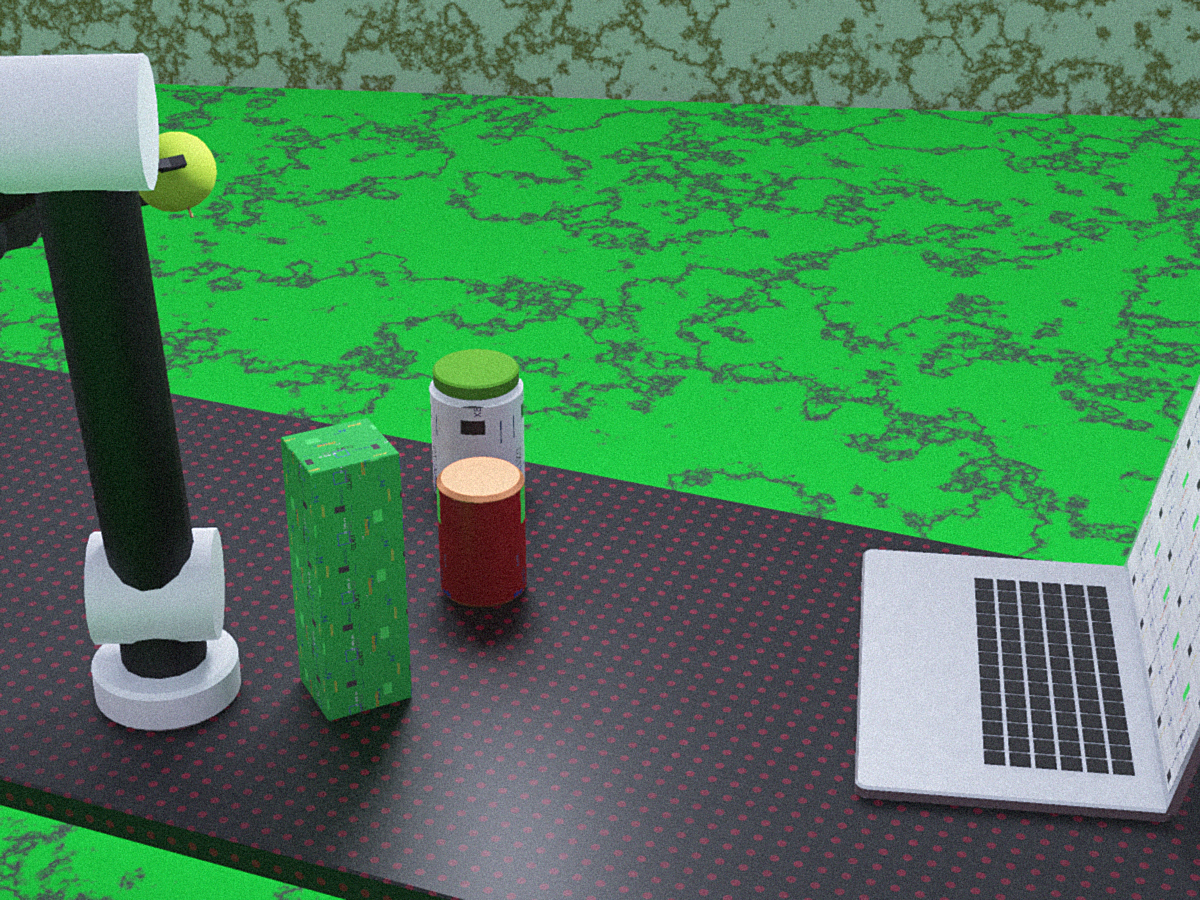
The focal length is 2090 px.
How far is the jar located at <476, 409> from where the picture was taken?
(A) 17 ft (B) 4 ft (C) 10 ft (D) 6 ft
(D)
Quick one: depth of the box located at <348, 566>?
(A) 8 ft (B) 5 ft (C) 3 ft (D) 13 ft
(B)
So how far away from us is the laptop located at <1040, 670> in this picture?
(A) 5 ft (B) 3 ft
(A)
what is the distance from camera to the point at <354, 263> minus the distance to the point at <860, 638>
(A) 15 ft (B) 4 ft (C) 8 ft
(C)
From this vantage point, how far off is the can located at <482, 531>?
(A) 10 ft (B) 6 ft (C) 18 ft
(B)
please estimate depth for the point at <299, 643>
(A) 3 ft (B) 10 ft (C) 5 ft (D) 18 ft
(C)
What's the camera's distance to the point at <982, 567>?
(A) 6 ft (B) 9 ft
(A)
